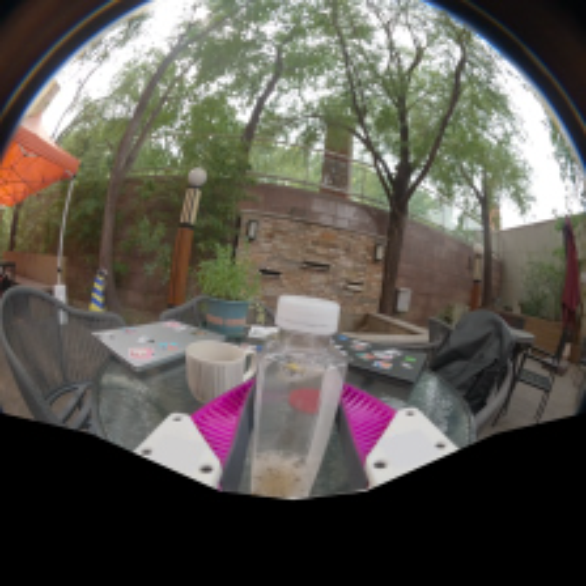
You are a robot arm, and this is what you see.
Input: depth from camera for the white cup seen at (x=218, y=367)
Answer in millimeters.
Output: 283 millimeters
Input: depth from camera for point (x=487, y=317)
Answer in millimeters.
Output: 573 millimeters
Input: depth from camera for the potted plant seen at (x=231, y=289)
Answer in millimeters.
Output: 664 millimeters
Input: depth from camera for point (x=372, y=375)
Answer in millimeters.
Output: 477 millimeters
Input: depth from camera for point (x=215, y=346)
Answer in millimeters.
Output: 354 millimeters
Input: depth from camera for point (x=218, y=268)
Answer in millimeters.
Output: 661 millimeters
